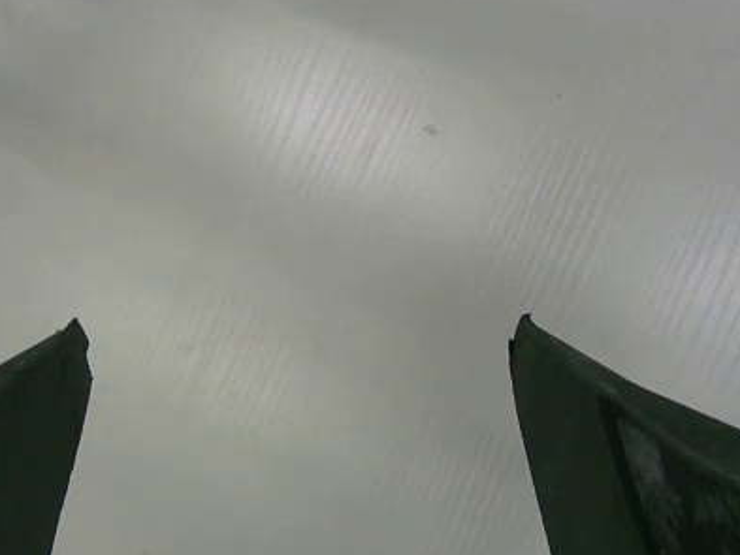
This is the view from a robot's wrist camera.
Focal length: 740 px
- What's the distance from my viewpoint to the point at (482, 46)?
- It's about 12.8 in away.
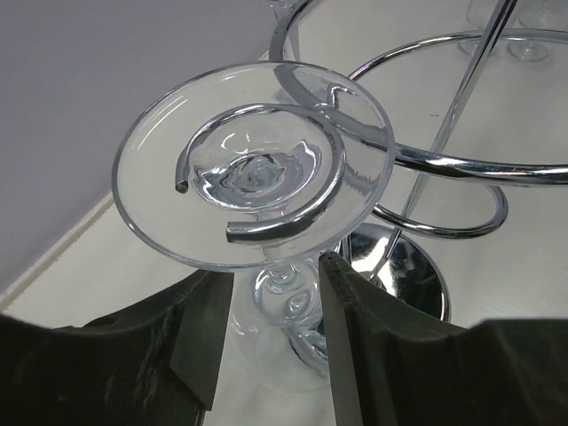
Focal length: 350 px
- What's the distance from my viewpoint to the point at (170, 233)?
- It's about 3.2 in away.
